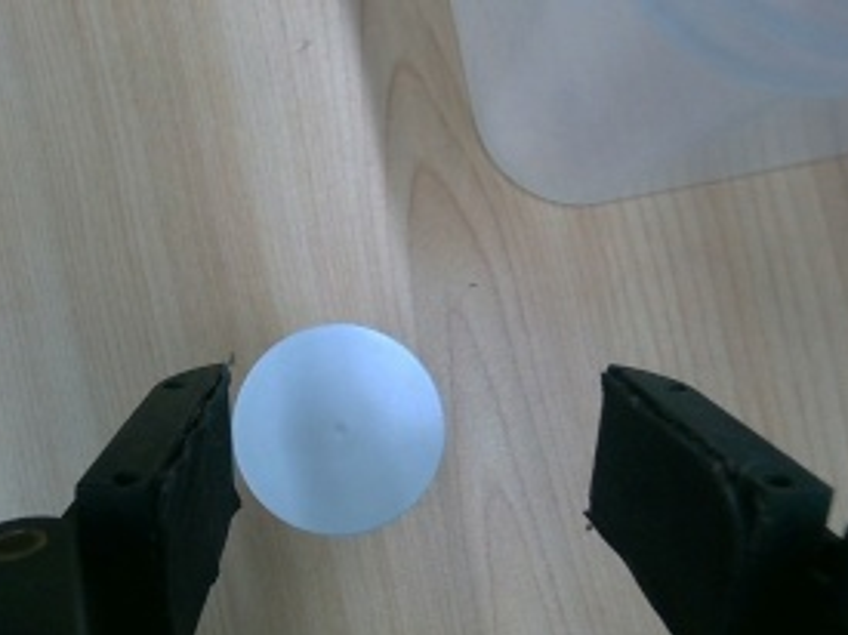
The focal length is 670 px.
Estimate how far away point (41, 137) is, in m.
0.175
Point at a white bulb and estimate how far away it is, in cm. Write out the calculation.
Location: (337, 423)
Opposite edges: (263, 356), (411, 504)
Size in the image = sqrt((411 - 263)^2 + (504 - 356)^2) = 209 px
Physical size: about 4.0 cm
Depth = focal length * physical size / size in the image = 670 * 4.0 / 209 = 12.8 cm
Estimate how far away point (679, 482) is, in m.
0.079
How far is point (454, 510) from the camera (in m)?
0.180
